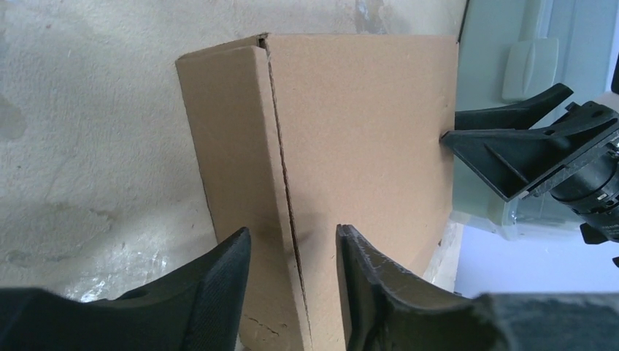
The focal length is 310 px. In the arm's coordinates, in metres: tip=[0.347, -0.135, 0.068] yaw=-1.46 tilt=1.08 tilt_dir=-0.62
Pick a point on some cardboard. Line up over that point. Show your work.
Cardboard: pixel (321, 110)
Where the gripper would land: (297, 229)
Error right in the image ≈ 0.011 m
Error up in the image ≈ 0.056 m
Image right, in the arm's axes = (cos(yaw), sin(yaw)) = (cos(-1.46), sin(-1.46)) = (0.111, -0.994)
Image up, in the arm's axes = (-sin(yaw), cos(yaw)) = (0.994, 0.111)
Move = error right * image right + error up * image up = 0.011 * (0.111, -0.994) + 0.056 * (0.994, 0.111) = (0.057, -0.005) m
Target = tip + move = (0.347, -0.135) + (0.057, -0.005) = (0.404, -0.140) m
Length of the move = sqrt(0.057^2 + (-0.005)^2) = 0.057 m
Lined up before the move (within 0.02 m)? 0.057 >= 0.02, so no
